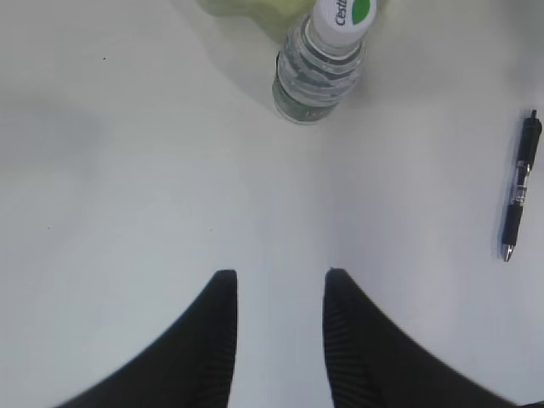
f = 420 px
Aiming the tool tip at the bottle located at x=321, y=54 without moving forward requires 1.0 inches right and 2.4 inches up.
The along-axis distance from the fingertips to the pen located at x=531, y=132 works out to 11.6 inches.
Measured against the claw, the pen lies right.
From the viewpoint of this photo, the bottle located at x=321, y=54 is 9.9 inches away.
